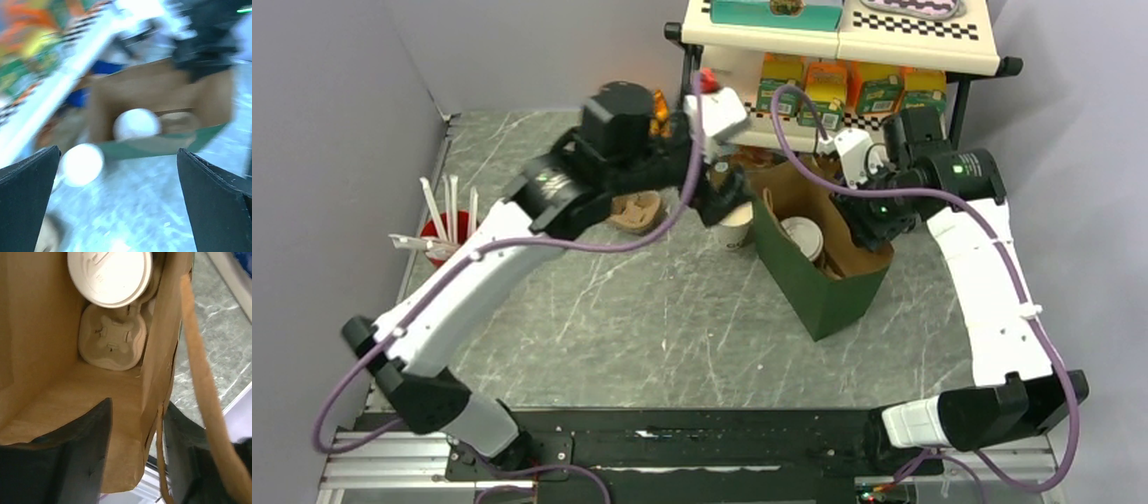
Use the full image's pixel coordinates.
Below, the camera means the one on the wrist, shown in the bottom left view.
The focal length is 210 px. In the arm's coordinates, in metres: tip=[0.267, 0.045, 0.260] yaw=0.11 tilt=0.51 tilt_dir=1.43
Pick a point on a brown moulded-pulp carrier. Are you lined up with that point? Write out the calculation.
Brown moulded-pulp carrier: at (111, 338)
Spot straight below the gripper: (125, 348)
Offset right in the picture: about -0.020 m
Offset up in the picture: about 0.013 m
Picture right, in the arm's axes = (cos(yaw), sin(yaw)) = (cos(0.11), sin(0.11)) = (0.994, 0.110)
Picture up, in the arm's axes = (-sin(yaw), cos(yaw)) = (-0.110, 0.994)
Move = offset right * picture right + offset up * picture up = -0.020 * (0.994, 0.110) + 0.013 * (-0.110, 0.994) = (-0.021, 0.011) m
New position = tip + move = (0.267, 0.045) + (-0.021, 0.011) = (0.246, 0.056) m
Length of the move = sqrt((-0.021)^2 + 0.011^2) = 0.024 m
Lined up (within 0.02 m)? 0.024 >= 0.02, so no
